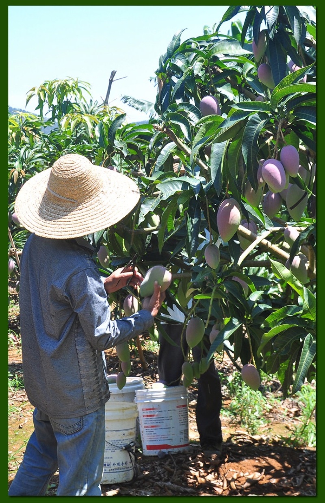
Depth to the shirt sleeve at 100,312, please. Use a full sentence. The shirt sleeve at 100,312 has a depth from the camera of 2.84 m.
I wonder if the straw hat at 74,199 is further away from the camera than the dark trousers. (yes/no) No.
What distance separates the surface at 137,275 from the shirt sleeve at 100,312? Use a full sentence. Between the surface at 137,275 and the shirt sleeve at 100,312, the distance is 0.50 m.
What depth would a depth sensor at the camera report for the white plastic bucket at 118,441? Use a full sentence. The distance between the lens and the white plastic bucket at 118,441 is 3.89 m.
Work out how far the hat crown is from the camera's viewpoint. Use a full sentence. From where the picture was taken, the hat crown is about 2.91 m away.
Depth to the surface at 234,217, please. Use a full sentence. Seen from the camera, the surface at 234,217 lies at a depth of 2.81 m.
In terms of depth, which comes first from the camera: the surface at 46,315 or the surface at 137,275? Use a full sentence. Comparing the surface at 46,315 with the surface at 137,275, the nearer to the camera is the surface at 46,315.
